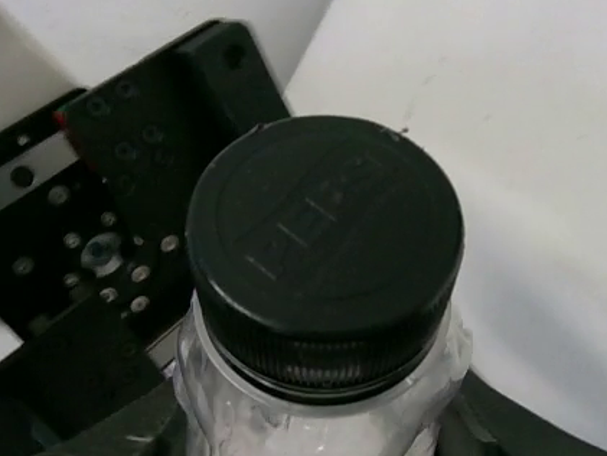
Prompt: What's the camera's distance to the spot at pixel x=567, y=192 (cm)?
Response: ~35.5 centimetres

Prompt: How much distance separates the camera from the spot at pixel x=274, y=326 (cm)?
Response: ~7.1 centimetres

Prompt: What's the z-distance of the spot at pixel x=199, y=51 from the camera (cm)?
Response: ~17.6 centimetres

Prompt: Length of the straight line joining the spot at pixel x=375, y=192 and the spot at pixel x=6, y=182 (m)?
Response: ~0.129 metres

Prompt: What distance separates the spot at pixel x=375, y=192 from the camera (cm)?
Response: ~8.2 centimetres

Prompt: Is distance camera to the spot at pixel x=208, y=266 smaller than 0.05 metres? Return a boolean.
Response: false

